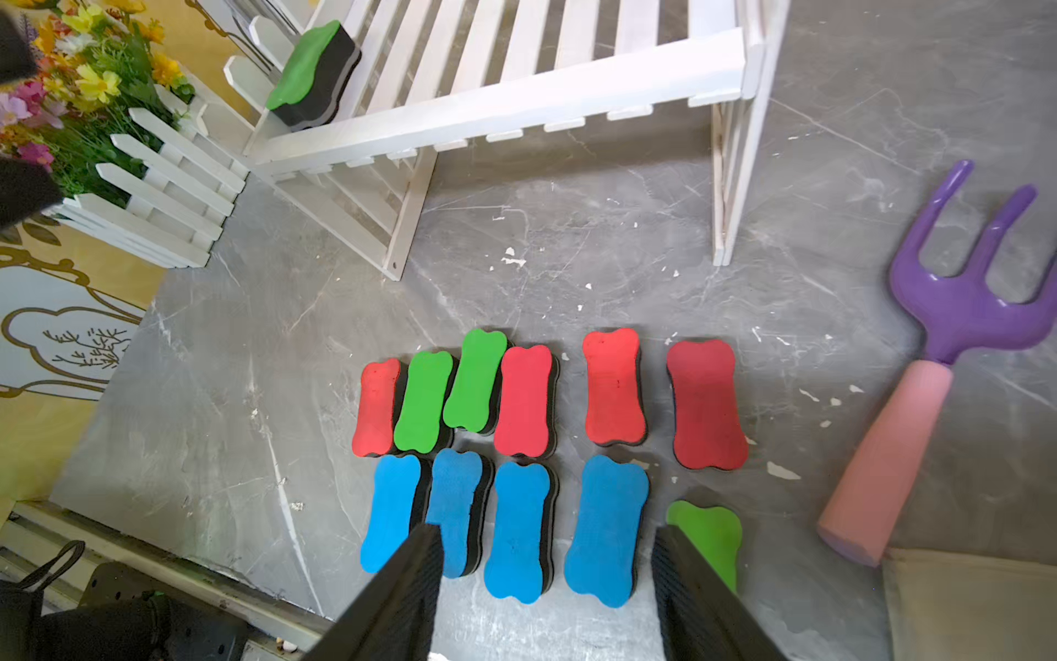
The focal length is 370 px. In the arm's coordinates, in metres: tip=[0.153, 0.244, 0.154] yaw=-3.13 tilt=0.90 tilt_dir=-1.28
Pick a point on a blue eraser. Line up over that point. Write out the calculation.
Blue eraser: pixel (600, 561)
Spot straight below the gripper: (617, 520)
Error right in the picture: about -0.011 m
Error up in the picture: about -0.019 m
Picture right, in the arm's axes = (cos(yaw), sin(yaw)) = (cos(-3.13), sin(-3.13)) = (-1.000, -0.012)
Picture up, in the arm's axes = (-sin(yaw), cos(yaw)) = (0.012, -1.000)
Move = error right * picture right + error up * picture up = -0.011 * (-1.000, -0.012) + (-0.019) * (0.012, -1.000) = (0.011, 0.019) m
New position = tip + move = (0.153, 0.244) + (0.011, 0.019) = (0.164, 0.263) m
Length of the move = sqrt(0.011^2 + 0.019^2) = 0.022 m
Already lined up (within 0.02 m)? 0.022 >= 0.02, so no
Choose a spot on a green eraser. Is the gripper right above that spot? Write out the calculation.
Green eraser: pixel (471, 400)
Spot straight below the gripper: (617, 520)
Error right in the picture: about -0.098 m
Error up in the picture: about 0.071 m
Picture right, in the arm's axes = (cos(yaw), sin(yaw)) = (cos(-3.13), sin(-3.13)) = (-1.000, -0.012)
Picture up, in the arm's axes = (-sin(yaw), cos(yaw)) = (0.012, -1.000)
Move = error right * picture right + error up * picture up = -0.098 * (-1.000, -0.012) + 0.071 * (0.012, -1.000) = (0.099, -0.070) m
New position = tip + move = (0.153, 0.244) + (0.099, -0.070) = (0.252, 0.174) m
Length of the move = sqrt(0.099^2 + (-0.070)^2) = 0.121 m
Lined up (within 0.02 m)? 0.121 >= 0.02, so no
